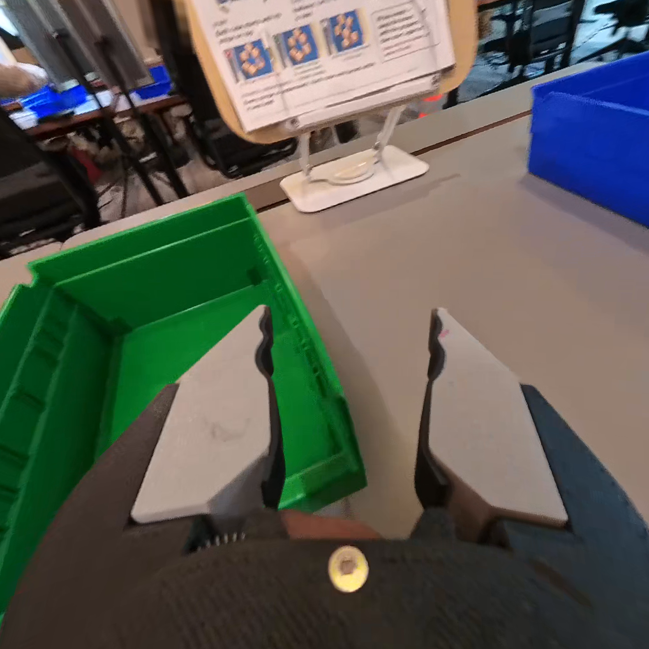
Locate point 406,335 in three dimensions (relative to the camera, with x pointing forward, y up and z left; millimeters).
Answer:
(302, -11, -79)

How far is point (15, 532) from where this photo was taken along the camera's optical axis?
0.20 metres

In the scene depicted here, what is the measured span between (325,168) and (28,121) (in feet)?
6.77

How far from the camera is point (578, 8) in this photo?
2.36 meters

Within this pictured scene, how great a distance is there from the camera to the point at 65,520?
6.2cm

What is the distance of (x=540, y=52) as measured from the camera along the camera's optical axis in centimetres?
243.7

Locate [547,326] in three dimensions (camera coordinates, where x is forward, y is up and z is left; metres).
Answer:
(0.271, -0.002, -0.195)

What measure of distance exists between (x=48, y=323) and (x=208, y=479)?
329 millimetres

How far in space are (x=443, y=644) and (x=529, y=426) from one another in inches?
1.96

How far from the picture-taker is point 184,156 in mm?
3500

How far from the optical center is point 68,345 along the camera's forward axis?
12.58 inches

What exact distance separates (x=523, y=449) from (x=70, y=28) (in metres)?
1.94

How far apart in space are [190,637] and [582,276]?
0.38m

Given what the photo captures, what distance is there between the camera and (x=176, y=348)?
1.182ft

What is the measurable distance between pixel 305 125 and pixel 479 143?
34.4 centimetres

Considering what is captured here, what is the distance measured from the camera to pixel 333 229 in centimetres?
46.9

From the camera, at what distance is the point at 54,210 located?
1832mm

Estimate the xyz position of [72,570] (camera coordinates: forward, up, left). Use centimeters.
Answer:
(5.5, -3.9, 4.0)
